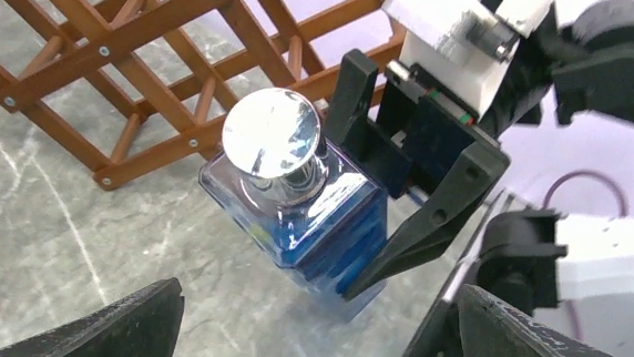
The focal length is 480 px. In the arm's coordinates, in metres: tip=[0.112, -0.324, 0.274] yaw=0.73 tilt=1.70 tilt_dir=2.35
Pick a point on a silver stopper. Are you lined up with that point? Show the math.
Silver stopper: pixel (273, 122)
Spot straight below the gripper: below the image
Error right in the image ≈ -0.026 m
Error up in the image ≈ 0.042 m
Image right, in the arm's axes = (cos(yaw), sin(yaw)) = (cos(0.73), sin(0.73)) = (0.745, 0.667)
Image up, in the arm's axes = (-sin(yaw), cos(yaw)) = (-0.667, 0.745)
Move = error right × image right + error up × image up = -0.026 × (0.745, 0.667) + 0.042 × (-0.667, 0.745) = (-0.047, 0.014) m
New position = tip + move = (0.112, -0.324) + (-0.047, 0.014) = (0.065, -0.310) m
Distance to move = √((-0.047)² + 0.014²) = 0.049 m
Lined up (within 0.02 m)? 0.049 ≥ 0.02, so no
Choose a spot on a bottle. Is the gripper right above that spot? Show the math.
Bottle: pixel (296, 194)
Spot straight below the gripper: below the image
Error right in the image ≈ -0.010 m
Error up in the image ≈ 0.047 m
Image right, in the arm's axes = (cos(yaw), sin(yaw)) = (cos(0.73), sin(0.73)) = (0.745, 0.667)
Image up, in the arm's axes = (-sin(yaw), cos(yaw)) = (-0.667, 0.745)
Move = error right × image right + error up × image up = -0.010 × (0.745, 0.667) + 0.047 × (-0.667, 0.745) = (-0.039, 0.028) m
New position = tip + move = (0.112, -0.324) + (-0.039, 0.028) = (0.073, -0.296) m
Distance to move = √((-0.039)² + 0.028²) = 0.048 m
Lined up (within 0.02 m)? 0.048 ≥ 0.02, so no
